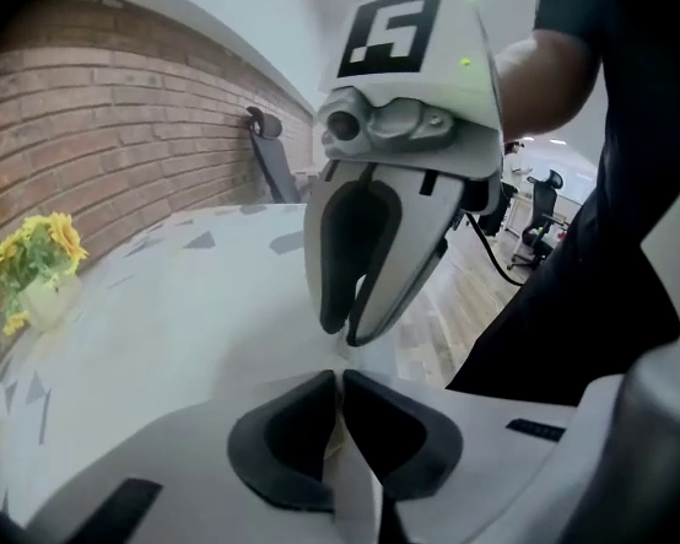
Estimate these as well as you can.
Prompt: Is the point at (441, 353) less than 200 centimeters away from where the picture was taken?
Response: yes

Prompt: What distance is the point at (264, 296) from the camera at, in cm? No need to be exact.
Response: 18 centimeters

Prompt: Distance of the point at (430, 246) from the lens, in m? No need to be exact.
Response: 0.09 meters

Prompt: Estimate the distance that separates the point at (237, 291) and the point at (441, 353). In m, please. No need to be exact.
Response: 1.11 meters

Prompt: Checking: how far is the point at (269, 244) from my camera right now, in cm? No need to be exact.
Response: 28 centimeters

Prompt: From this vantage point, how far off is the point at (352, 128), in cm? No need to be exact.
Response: 10 centimeters

